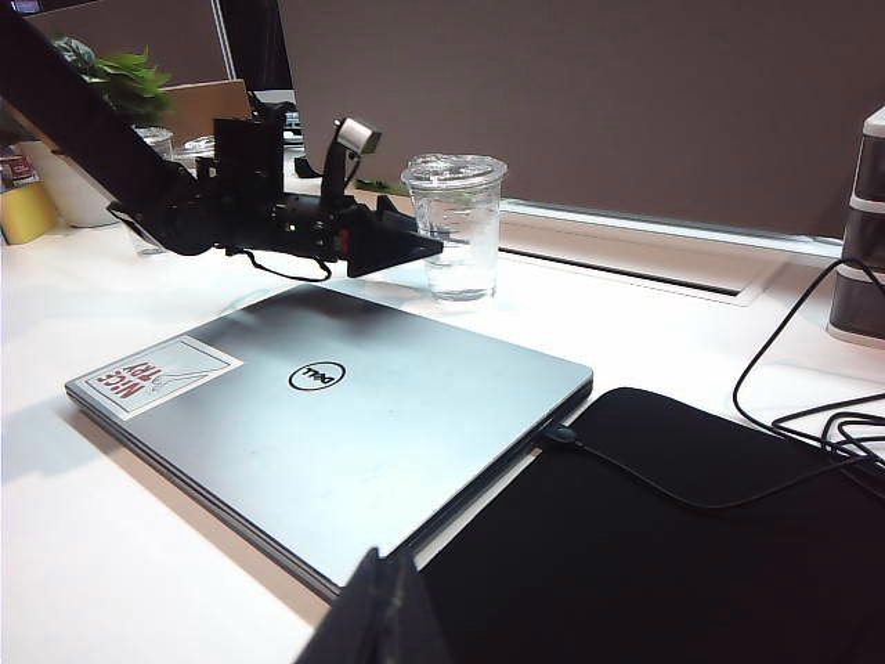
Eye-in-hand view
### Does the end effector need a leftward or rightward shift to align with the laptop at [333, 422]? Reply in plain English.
Compared with the jaws, the laptop at [333, 422] is off to the left.

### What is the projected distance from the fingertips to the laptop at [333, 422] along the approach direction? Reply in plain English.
The remaining forward travel before the fingers are even with the laptop at [333, 422] is 0.242m.

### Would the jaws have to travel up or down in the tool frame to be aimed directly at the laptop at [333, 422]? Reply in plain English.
In the end effector's frame, the vertical direction toward the laptop at [333, 422] is down.

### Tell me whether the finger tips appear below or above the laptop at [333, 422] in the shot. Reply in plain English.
The finger tips appear below the laptop at [333, 422] in the shot.

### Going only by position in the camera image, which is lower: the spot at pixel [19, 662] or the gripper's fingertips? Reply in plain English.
In the camera image, the spot at pixel [19, 662] appears lower than the gripper's fingertips.

